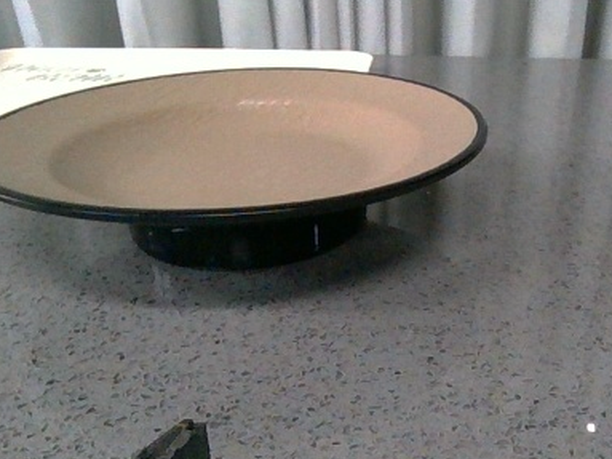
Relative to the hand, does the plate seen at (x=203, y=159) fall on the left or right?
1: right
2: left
2
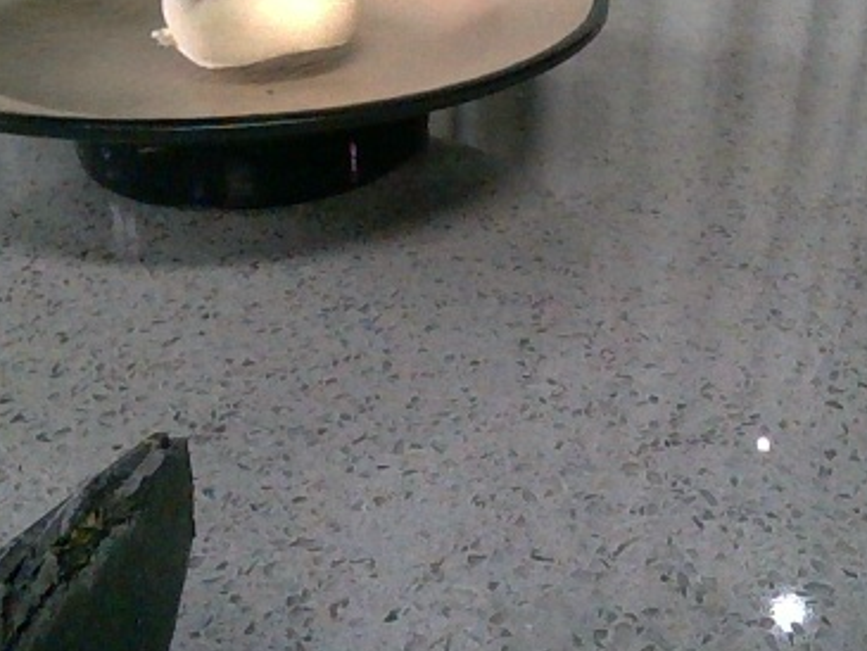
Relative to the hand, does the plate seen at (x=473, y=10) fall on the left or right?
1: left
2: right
1
